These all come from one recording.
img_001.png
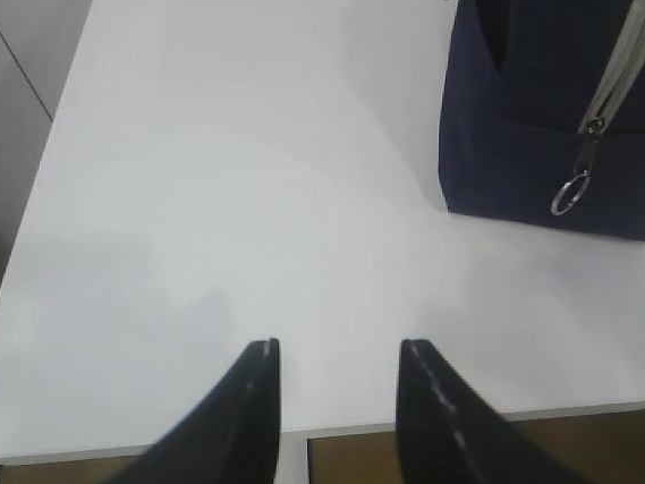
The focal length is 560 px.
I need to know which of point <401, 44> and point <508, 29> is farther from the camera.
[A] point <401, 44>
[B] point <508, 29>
[A] point <401, 44>
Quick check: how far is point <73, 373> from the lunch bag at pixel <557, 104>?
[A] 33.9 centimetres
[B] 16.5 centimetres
[A] 33.9 centimetres
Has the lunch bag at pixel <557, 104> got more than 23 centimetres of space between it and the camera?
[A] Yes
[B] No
[A] Yes
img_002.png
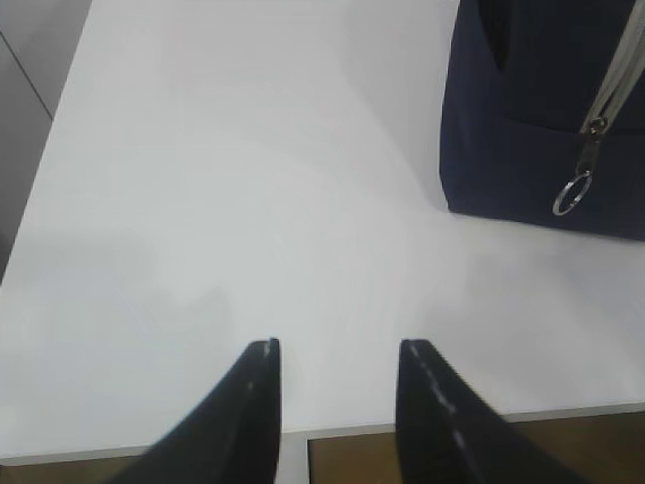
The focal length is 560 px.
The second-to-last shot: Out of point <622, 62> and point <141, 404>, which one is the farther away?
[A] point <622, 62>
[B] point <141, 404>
[B] point <141, 404>
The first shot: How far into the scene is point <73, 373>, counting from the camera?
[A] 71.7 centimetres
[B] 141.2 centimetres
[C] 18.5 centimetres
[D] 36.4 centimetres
[D] 36.4 centimetres
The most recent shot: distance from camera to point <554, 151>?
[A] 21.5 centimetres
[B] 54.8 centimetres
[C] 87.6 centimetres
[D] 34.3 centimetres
[D] 34.3 centimetres
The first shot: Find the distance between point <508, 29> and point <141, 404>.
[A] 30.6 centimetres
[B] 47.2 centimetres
[A] 30.6 centimetres
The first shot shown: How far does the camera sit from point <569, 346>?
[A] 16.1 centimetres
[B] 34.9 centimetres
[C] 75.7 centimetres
[B] 34.9 centimetres
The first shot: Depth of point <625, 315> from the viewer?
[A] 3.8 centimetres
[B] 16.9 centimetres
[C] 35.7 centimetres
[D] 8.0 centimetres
[C] 35.7 centimetres
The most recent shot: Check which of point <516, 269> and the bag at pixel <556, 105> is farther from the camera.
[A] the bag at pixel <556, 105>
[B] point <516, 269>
[B] point <516, 269>
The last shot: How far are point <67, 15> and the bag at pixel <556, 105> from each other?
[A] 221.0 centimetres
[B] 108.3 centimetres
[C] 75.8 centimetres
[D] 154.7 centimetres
[C] 75.8 centimetres
